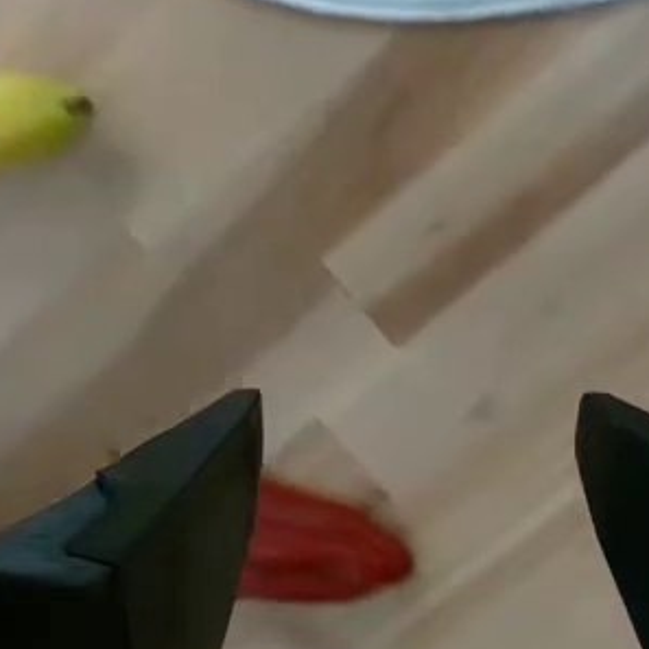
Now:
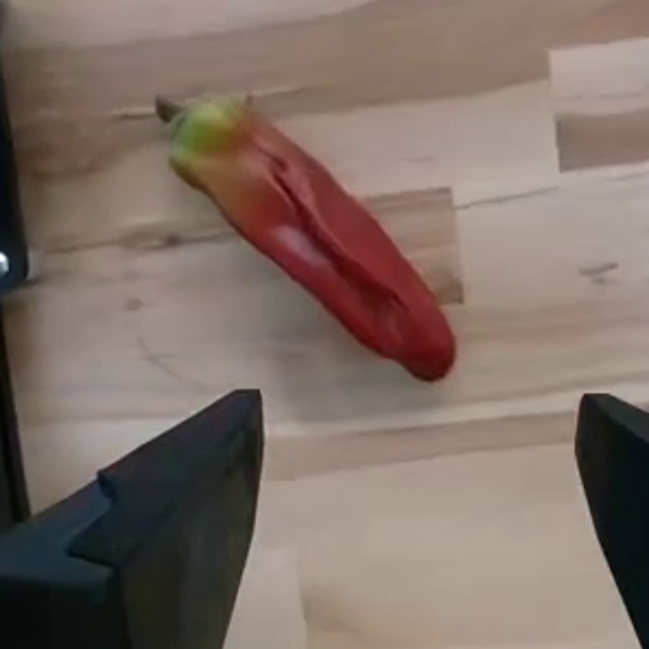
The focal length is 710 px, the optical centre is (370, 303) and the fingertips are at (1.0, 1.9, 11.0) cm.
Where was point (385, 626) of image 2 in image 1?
out of view
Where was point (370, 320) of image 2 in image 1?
[329, 586]
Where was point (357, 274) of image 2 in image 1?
[294, 564]
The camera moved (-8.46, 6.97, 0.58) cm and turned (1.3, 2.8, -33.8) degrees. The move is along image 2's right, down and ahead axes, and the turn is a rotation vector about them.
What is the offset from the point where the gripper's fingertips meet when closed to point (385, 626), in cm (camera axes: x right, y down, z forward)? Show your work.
In image 1: out of view, so can't triangulate
Depth ~ 27.9 cm
Right of the camera = (x - centre x) * depth / focal length = (385 - 370) * 27.9 / 710 = 0.6 cm
Down from the camera = (y - centre y) * depth / focal length = (626 - 303) * 27.9 / 710 = 12.7 cm
From the fingertips = (right, down, depth) - fingertips = (0.6, 12.7, 27.9) - (1.0, 1.9, 11.0) = (-0.4, 10.8, 16.9) cm
Between the fingers? no
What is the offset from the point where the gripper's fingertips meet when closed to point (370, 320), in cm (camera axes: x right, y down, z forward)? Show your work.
In image 1: (329, 586)
Lens distortion: small
With the camera's turn undone = (329, 586) rotated by (-1.3, -2.8, 33.8) degrees = (137, 524)
Disparity in x = 137 - 370 = -233 px
Pixels from centre = 137 - 370 = -233 px
Depth = (focal length * move right - pixels from centre * move ahead) / disparity = (710 * (-8.46) - (-233) * 0.58) / (-233) = (-6006.6 - (-135.14)) / (-233) = -5871.46 / (-233) = 25.2 cm
Right of the camera = (x - centre x) * depth / focal length = (370 - 370) * 25.2 / 710 = 0.0 cm
Down from the camera = (y - centre y) * depth / focal length = (320 - 303) * 25.2 / 710 = 0.6 cm
From the fingertips = (right, down, depth) - fingertips = (0.0, 0.6, 25.2) - (1.0, 1.9, 11.0) = (-1.0, -1.3, 14.2) cm
Between the fingers? no
